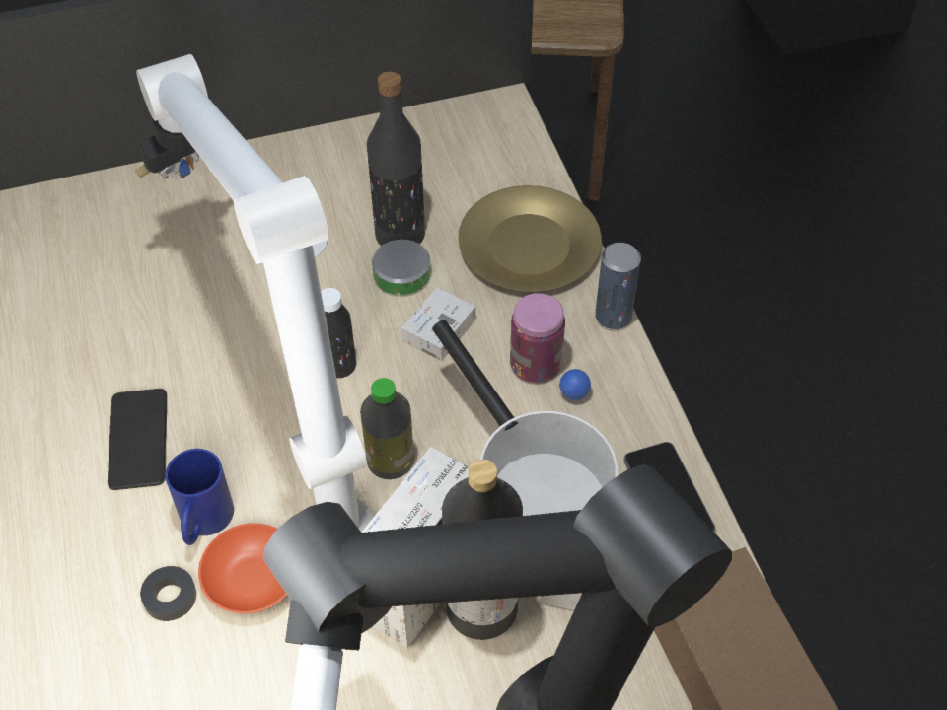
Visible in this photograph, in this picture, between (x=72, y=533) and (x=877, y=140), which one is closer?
(x=72, y=533)

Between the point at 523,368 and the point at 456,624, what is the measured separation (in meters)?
0.381

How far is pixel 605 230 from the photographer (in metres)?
2.991

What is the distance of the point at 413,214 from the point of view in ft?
6.160

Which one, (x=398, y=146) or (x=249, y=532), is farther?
(x=398, y=146)

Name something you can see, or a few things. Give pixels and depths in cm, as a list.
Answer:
- ball (575,385): 173.3 cm
- mug (203,506): 158.5 cm

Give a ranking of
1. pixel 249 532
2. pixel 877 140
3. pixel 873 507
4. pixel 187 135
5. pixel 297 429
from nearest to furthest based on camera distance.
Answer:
1. pixel 187 135
2. pixel 249 532
3. pixel 297 429
4. pixel 873 507
5. pixel 877 140

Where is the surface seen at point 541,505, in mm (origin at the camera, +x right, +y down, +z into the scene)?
(87, 194, 1661)

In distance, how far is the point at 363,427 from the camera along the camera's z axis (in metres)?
1.623

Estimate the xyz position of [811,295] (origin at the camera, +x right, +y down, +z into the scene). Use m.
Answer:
(0.751, -0.133, 2.871)

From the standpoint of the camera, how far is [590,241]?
192.1cm

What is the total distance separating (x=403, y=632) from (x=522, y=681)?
25.7 centimetres

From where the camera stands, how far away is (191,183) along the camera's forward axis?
201.6cm

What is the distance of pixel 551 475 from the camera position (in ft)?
5.537

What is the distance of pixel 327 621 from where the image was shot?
47.23 inches

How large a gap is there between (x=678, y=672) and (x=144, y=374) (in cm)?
82.7

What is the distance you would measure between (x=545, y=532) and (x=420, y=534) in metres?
0.129

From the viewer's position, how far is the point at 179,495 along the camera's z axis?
1.566 m
